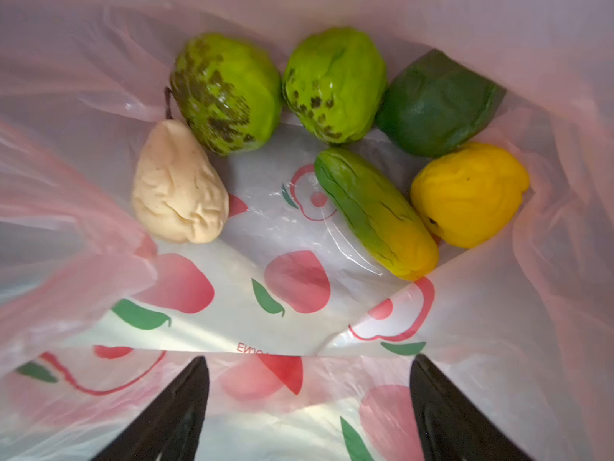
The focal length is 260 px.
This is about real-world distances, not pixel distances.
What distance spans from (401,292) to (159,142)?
20.7cm

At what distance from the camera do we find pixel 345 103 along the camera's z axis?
0.167 metres

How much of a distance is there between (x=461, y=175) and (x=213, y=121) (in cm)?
17.1

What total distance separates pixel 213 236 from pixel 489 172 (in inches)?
7.91

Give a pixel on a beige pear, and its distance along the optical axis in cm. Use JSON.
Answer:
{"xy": [182, 188], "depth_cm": 18.2}

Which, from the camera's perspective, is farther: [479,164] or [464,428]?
[479,164]

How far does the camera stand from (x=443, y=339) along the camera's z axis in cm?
19.4

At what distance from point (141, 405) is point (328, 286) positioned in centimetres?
18.1

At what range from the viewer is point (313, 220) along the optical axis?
0.235 meters

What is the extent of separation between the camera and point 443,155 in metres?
0.192

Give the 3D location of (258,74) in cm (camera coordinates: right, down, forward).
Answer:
(-3.1, -9.4, 16.4)

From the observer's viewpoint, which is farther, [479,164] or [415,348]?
[415,348]

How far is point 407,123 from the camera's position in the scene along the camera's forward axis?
0.183m

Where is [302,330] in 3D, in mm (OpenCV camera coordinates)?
(-4, 83, 234)

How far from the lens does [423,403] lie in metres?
0.085

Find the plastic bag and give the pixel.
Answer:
[599, 199]

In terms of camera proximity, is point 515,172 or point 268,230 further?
point 268,230

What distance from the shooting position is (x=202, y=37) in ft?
0.555

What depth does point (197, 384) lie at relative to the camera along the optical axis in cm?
8.7
